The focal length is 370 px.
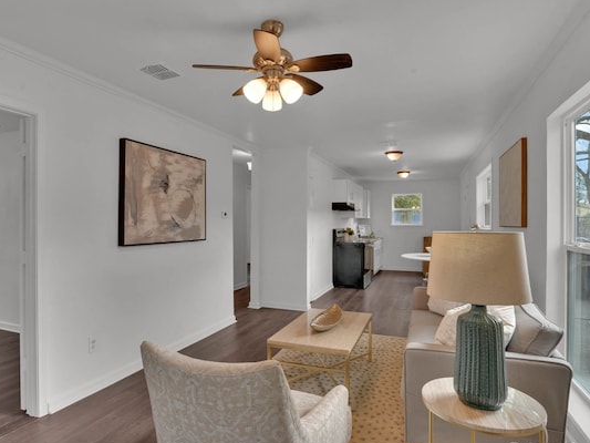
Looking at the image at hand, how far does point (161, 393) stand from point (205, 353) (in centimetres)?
256

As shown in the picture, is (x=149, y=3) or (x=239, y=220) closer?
(x=149, y=3)

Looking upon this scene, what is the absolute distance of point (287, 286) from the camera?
569 cm

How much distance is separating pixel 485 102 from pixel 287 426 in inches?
140

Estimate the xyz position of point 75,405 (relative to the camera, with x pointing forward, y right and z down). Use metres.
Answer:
(2.62, -1.62, 1.36)

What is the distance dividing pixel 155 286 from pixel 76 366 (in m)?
0.98

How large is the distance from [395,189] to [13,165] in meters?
8.62

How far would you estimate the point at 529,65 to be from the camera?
2836 millimetres

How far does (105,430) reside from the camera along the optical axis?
2.33 meters

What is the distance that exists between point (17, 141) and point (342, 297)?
5324 mm

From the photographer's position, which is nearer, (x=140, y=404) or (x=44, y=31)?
(x=44, y=31)

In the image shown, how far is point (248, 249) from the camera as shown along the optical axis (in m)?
7.83

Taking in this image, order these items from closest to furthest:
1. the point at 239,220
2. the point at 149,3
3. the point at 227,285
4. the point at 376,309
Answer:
1. the point at 149,3
2. the point at 227,285
3. the point at 376,309
4. the point at 239,220

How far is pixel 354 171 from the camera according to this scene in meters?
8.41

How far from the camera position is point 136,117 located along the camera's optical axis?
10.8 feet

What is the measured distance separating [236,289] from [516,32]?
5.97 metres

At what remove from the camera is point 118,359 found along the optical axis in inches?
122

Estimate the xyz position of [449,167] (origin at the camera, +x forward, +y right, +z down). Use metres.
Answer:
(7.98, 3.24, -1.12)

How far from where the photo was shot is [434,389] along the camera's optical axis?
1.79 m

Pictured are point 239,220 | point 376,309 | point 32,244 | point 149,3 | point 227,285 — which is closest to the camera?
point 149,3

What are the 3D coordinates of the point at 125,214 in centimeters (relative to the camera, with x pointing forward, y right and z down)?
(311, -147, -6)

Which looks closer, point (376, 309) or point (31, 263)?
point (31, 263)

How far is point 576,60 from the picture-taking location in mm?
2232
